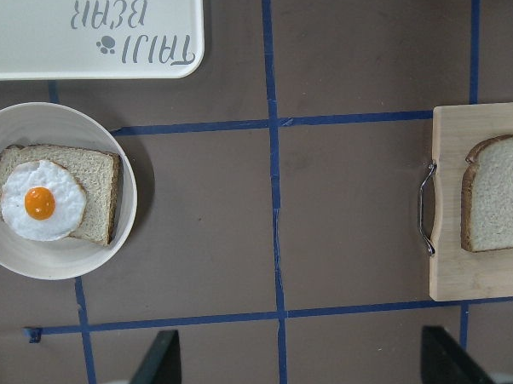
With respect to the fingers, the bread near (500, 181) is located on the right.
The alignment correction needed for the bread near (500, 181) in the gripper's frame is 25.7 cm right and 4.5 cm up.
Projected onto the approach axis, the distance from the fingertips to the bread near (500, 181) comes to 30.1 cm.
